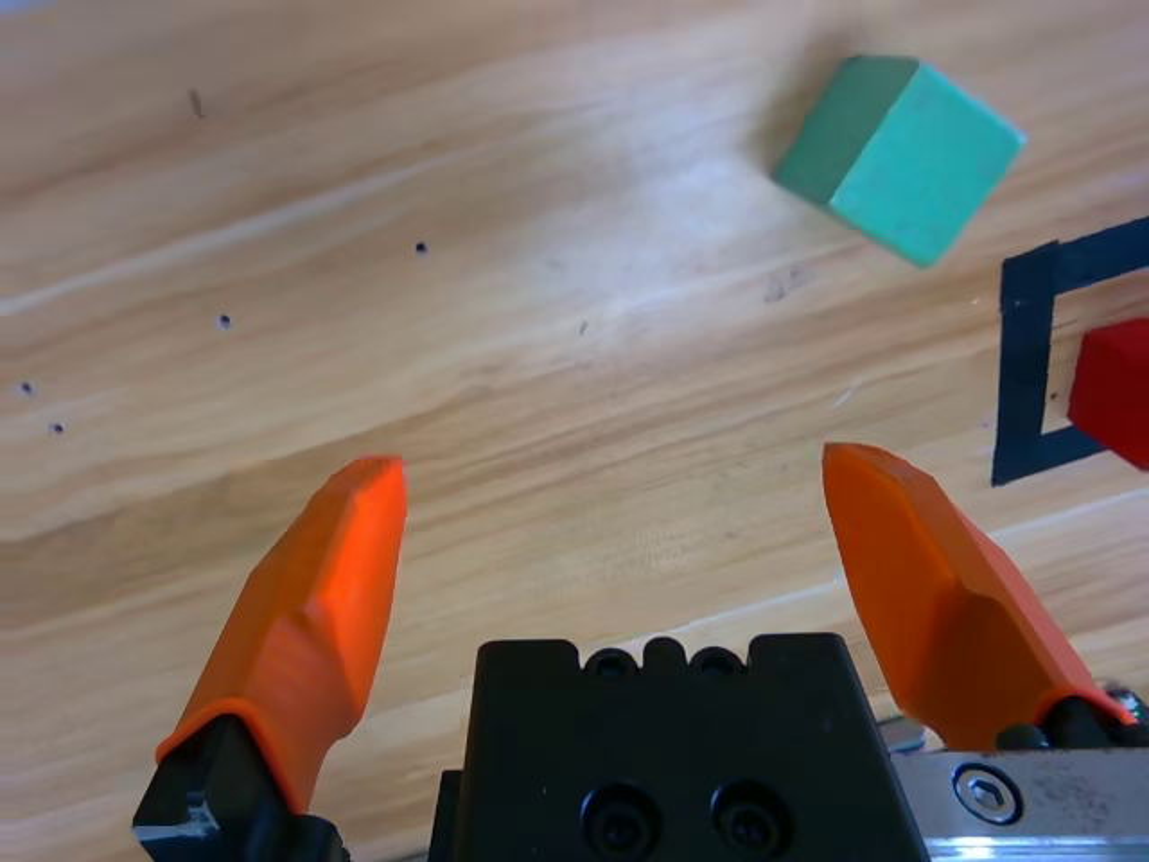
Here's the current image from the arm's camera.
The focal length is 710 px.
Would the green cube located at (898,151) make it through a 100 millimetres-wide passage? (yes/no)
yes
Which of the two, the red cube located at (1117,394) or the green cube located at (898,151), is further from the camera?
red cube
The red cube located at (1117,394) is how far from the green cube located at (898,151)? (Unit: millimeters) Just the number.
148
